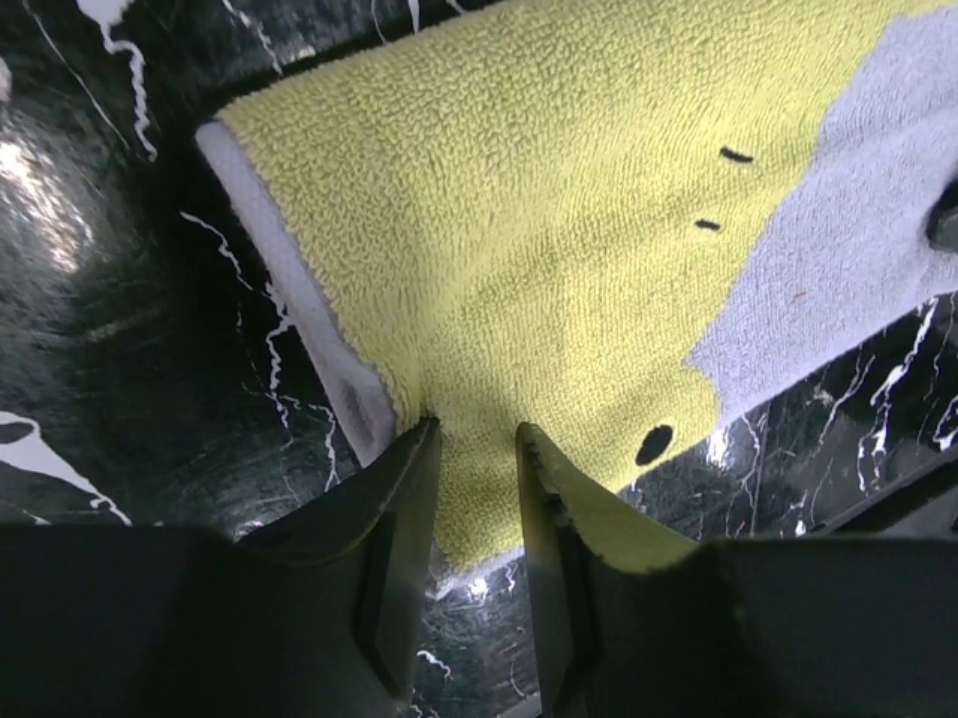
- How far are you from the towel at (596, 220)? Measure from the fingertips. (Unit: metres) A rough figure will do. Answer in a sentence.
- That's about 0.06m.
